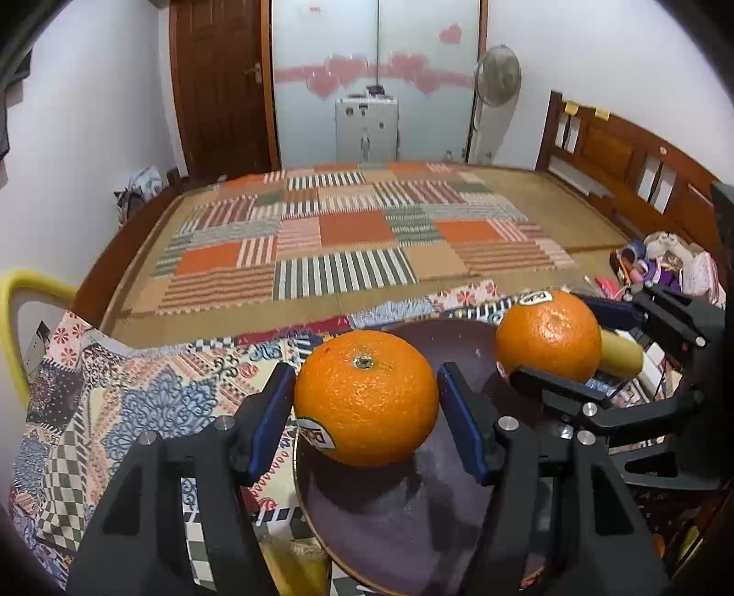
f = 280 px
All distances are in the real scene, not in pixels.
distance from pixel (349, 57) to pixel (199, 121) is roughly 1434 mm
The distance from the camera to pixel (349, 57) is 1350 mm.
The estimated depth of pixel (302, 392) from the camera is 102 mm.
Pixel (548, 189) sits 1093 mm from the camera.
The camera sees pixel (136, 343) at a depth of 430 mm.
